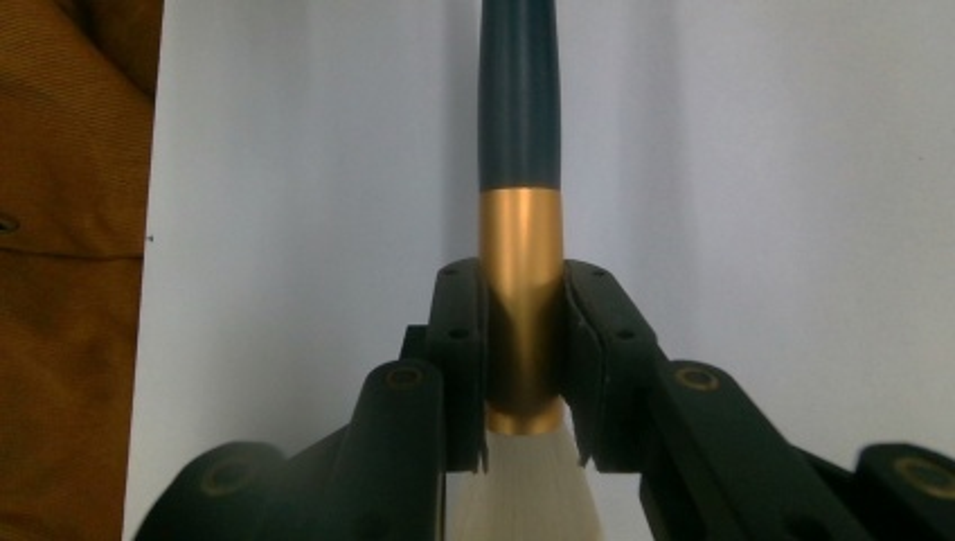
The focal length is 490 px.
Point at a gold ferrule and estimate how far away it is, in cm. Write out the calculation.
Pixel: (519, 305)
Opposite edges: (521, 188), (521, 433)
Apparent size = 433 - 188 = 245 px
Actual size ≈ 4.4 cm
Depth = focal length * actual size / apparent size = 490 * 4.4 / 245 = 8.8 cm
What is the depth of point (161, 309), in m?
0.178
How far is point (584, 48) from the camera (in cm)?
17.3
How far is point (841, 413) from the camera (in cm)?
15.5
